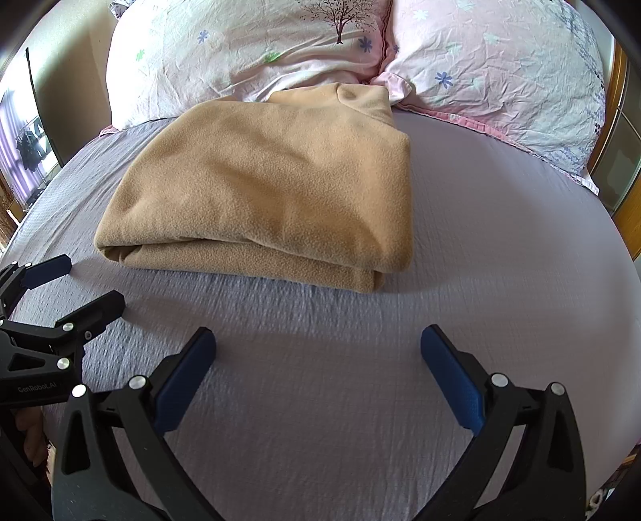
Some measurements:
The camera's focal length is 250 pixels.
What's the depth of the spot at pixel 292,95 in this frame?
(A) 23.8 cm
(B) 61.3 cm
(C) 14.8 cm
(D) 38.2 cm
(A)
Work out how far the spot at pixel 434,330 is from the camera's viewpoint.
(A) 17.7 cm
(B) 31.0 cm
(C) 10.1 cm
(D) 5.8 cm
(C)
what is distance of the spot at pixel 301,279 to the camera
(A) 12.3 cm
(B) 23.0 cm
(A)
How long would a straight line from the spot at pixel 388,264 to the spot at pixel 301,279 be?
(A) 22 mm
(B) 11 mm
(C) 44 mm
(C)
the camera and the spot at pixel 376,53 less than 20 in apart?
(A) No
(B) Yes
(B)
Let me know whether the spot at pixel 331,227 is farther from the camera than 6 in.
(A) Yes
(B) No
(B)
